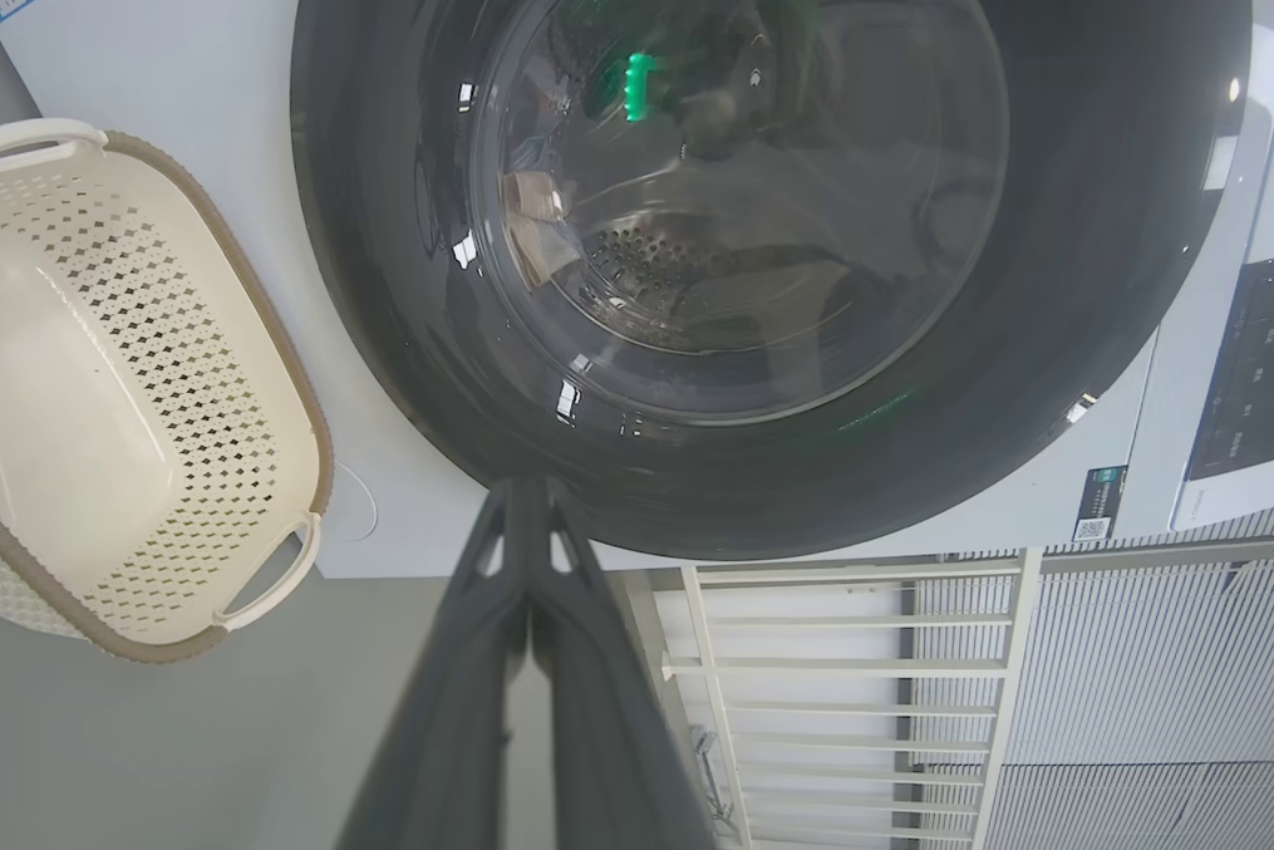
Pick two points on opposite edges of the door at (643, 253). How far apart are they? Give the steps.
True size ≈ 46.3 cm
Edge pixels: (315, 253), (1195, 253)
Apparent size = 1195 − 315 = 880 px
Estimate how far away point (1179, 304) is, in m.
0.32
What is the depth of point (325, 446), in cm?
48.9
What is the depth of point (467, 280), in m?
0.39
